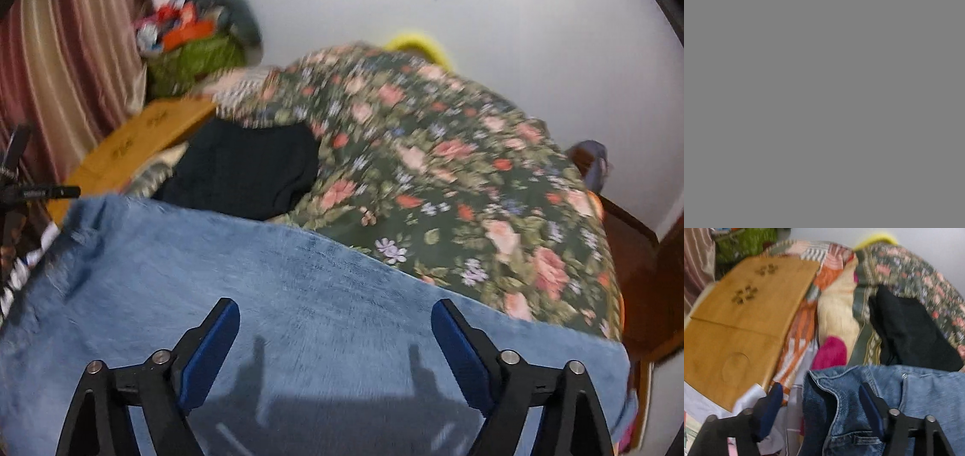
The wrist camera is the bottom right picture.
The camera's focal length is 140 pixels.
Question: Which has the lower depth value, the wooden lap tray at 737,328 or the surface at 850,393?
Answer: the surface at 850,393

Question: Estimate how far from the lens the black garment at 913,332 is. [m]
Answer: ~0.238 m

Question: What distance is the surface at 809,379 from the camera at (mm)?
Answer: ~144 mm

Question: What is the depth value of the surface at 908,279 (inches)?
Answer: ~14.1 in

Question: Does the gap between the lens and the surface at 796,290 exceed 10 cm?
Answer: yep

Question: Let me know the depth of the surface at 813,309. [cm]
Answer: ~36.6 cm

